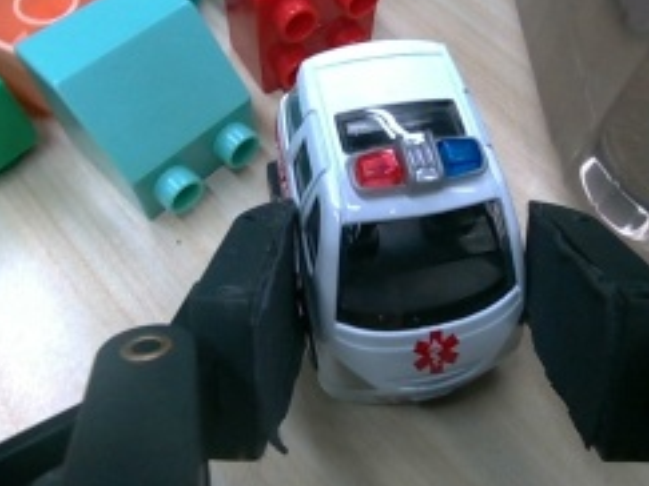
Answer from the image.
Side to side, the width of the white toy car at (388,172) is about 3.1 cm.
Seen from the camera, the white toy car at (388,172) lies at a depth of 7.8 cm.
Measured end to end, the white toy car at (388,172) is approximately 5.8 cm.
